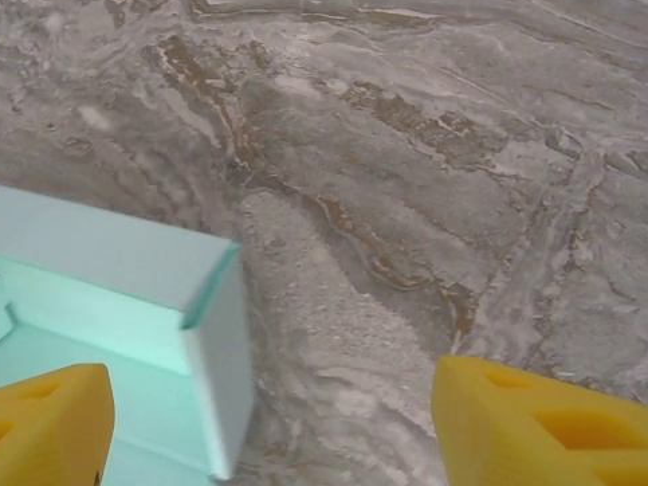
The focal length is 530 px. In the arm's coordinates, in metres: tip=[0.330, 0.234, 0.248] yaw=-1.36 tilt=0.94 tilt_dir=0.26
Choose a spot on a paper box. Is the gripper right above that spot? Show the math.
Paper box: pixel (77, 267)
Going straight down, the gripper lands at: (299, 440)
Offset right in the image: about -0.073 m
Offset up in the image: about 0.049 m
Image right, in the arm's axes = (cos(yaw), sin(yaw)) = (cos(-1.36), sin(-1.36)) = (0.209, -0.978)
Image up, in the arm's axes = (-sin(yaw), cos(yaw)) = (0.978, 0.209)
Move = offset right * image right + offset up * image up = -0.073 * (0.209, -0.978) + 0.049 * (0.978, 0.209) = (0.033, 0.082) m
Target = tip + move = (0.330, 0.234) + (0.033, 0.082) = (0.363, 0.316) m
Length of the move = sqrt(0.033^2 + 0.082^2) = 0.088 m
Lined up (within 0.02 m)? 0.088 >= 0.02, so no
